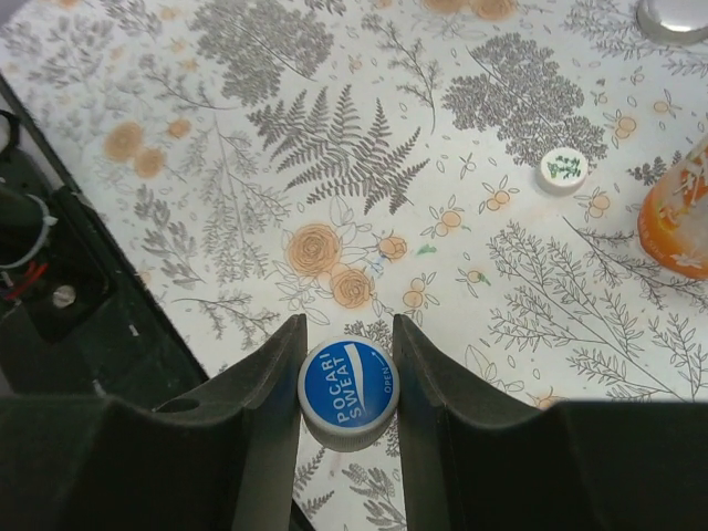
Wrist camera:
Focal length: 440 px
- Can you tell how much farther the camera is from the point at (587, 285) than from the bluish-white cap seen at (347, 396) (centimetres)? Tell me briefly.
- Around 15.0 centimetres, I think.
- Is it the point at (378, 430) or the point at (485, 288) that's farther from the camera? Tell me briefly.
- My answer is the point at (485, 288).
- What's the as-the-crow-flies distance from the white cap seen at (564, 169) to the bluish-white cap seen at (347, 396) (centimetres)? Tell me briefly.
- Approximately 23.3 centimetres.
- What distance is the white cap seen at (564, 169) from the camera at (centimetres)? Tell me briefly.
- Maybe 27.6 centimetres.
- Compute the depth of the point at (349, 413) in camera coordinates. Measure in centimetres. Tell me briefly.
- The camera is 11.2 centimetres from the point at (349, 413).
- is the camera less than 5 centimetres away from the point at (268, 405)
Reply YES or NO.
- NO.
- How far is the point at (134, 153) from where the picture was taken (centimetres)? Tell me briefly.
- Maybe 37.7 centimetres.
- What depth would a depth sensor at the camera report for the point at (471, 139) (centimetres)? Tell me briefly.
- Its depth is about 30.9 centimetres.
